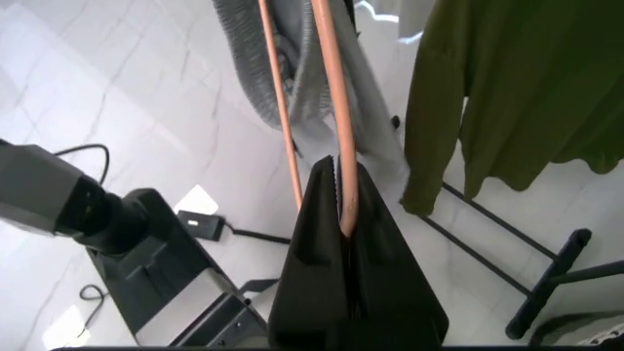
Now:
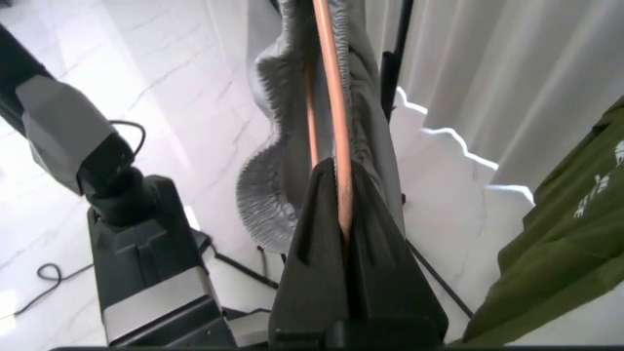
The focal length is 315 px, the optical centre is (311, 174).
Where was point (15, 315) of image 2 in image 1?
[78, 336]
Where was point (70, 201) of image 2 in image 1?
hidden
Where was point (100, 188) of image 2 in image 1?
[83, 227]
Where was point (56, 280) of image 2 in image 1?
[99, 298]
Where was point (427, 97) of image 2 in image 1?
[396, 3]
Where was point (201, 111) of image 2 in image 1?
[170, 93]
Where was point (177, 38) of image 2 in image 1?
[118, 21]
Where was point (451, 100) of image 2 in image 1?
out of view
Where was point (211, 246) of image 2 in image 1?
[226, 225]
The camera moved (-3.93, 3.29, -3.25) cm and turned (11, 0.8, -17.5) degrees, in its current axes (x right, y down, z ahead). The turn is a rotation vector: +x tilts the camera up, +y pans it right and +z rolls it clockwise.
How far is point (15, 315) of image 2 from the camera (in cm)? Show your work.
Match in image 1: (78, 336)
Lens distortion: too large to triangulate
Estimated depth ~ 105.7 cm
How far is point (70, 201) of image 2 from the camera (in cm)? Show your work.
Match in image 1: hidden, so can't triangulate
Estimated depth ~ 135.6 cm
